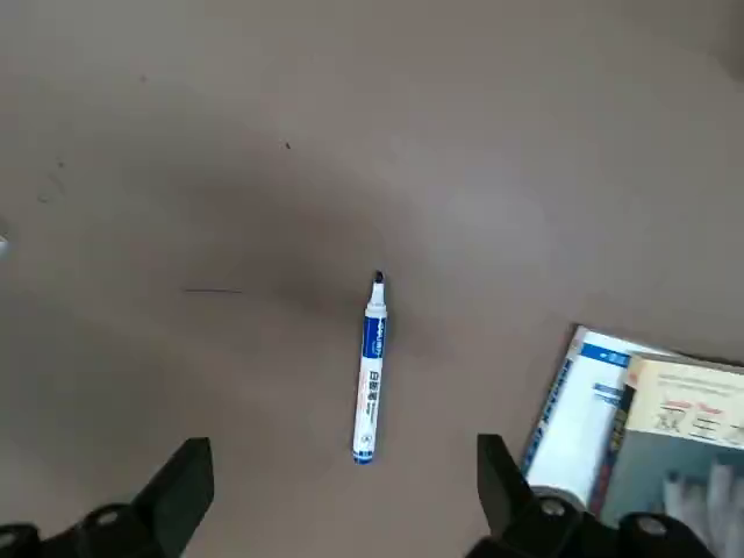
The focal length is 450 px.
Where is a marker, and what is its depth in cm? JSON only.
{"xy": [371, 372], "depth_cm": 30.9}
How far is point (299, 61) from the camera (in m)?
0.290
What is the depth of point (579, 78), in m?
0.286
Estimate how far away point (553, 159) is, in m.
0.294
